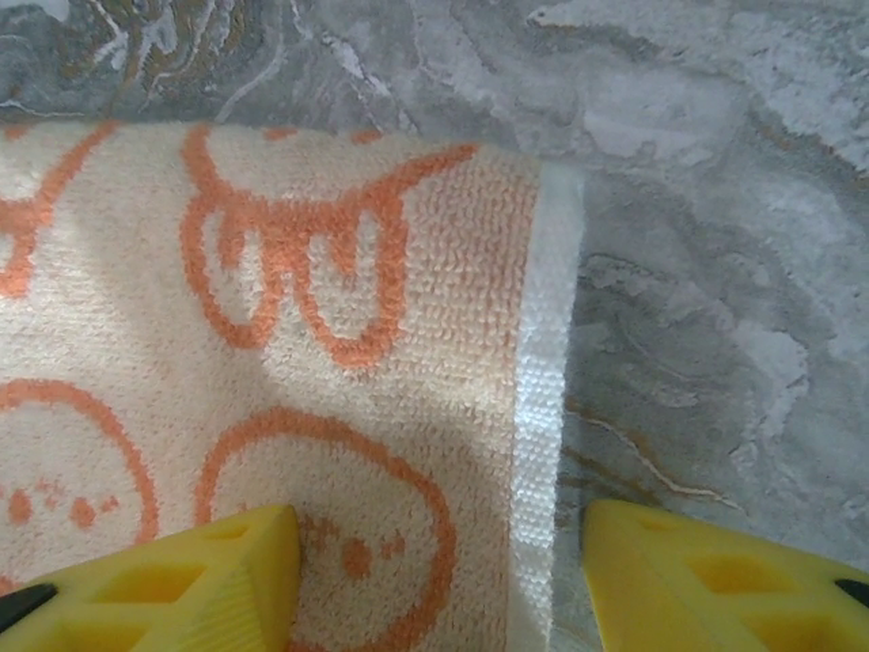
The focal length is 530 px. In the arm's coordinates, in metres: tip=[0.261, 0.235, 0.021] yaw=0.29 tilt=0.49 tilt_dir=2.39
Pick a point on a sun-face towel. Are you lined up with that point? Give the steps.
Sun-face towel: pixel (251, 318)
Where the gripper would land: (442, 527)
Error right in the image ≈ -0.025 m
Error up in the image ≈ 0.038 m
Image right, in the arm's axes = (cos(yaw), sin(yaw)) = (cos(0.29), sin(0.29)) = (0.958, 0.286)
Image up, in the arm's axes = (-sin(yaw), cos(yaw)) = (-0.286, 0.958)
Move = error right × image right + error up × image up = -0.025 × (0.958, 0.286) + 0.038 × (-0.286, 0.958) = (-0.035, 0.029) m
Goal = tip + move = (0.261, 0.235) + (-0.035, 0.029) = (0.226, 0.264) m
Length of the move = √((-0.035)² + 0.029²) = 0.045 m
Lined up (within 0.02 m)? 0.045 ≥ 0.02, so no
